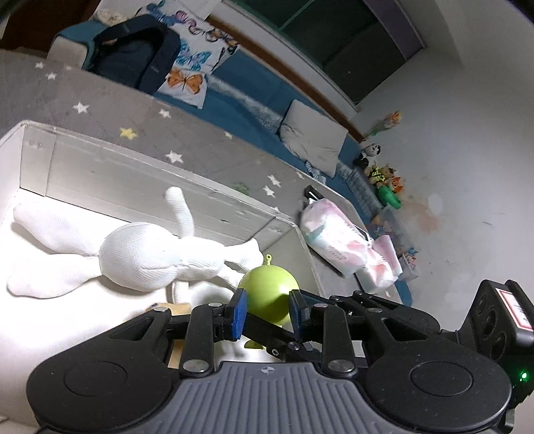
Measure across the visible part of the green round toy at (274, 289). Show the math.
Real size ≈ 4.0 cm
Opposite edges: (252, 314), (290, 273)
Apparent size = √((290 - 252)² + (314 - 273)²) = 56 px
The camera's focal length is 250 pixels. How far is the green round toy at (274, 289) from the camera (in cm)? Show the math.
Depth = focal length · real size / apparent size = 250 · 4.0 / 56 = 17.9 cm
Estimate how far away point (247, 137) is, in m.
1.378
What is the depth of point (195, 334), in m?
0.077
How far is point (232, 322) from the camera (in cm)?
10.4
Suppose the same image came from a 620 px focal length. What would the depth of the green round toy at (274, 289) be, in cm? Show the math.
Depth = focal length · real size / apparent size = 620 · 4.0 / 56 = 44.3 cm
